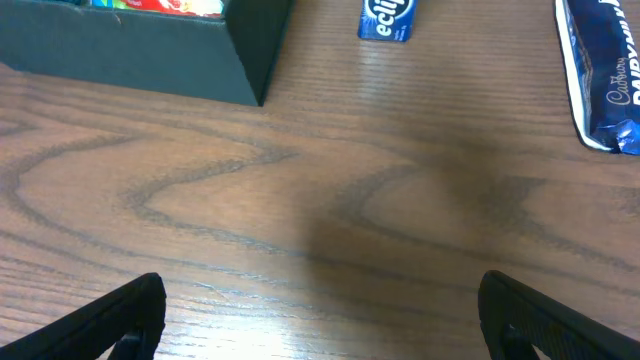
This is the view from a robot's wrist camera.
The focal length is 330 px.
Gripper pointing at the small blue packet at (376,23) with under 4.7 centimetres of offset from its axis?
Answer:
no
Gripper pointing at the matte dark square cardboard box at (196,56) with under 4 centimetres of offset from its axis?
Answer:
no
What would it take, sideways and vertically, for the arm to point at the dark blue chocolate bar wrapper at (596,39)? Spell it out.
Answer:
eighteen centimetres right, then seven centimetres up
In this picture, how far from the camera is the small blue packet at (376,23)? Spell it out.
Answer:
twenty-three centimetres
